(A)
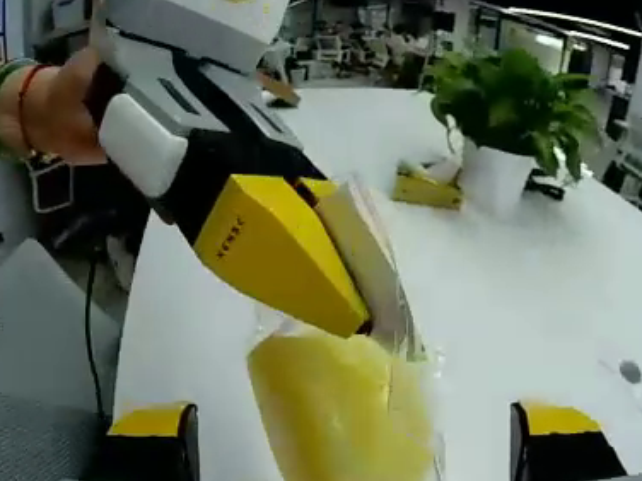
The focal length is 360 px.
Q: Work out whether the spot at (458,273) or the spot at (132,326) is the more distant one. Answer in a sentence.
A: The spot at (458,273) is the farther one.
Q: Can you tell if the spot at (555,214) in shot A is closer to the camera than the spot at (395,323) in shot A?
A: No
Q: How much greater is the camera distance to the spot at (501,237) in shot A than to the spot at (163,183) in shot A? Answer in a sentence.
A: Depth difference is 48.1 centimetres.
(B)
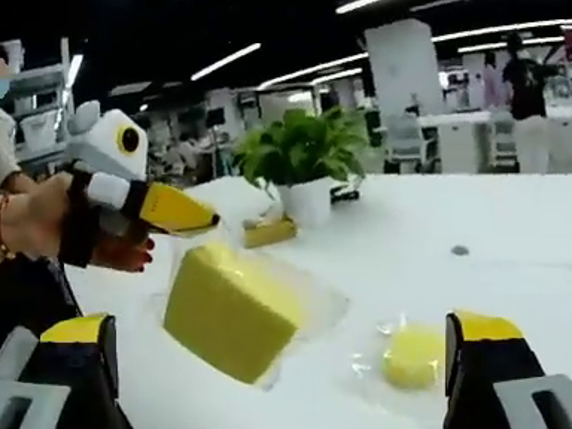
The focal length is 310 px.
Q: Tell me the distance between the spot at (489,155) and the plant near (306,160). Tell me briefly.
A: approx 290.4 centimetres
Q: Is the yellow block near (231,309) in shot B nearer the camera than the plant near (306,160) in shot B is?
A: Yes
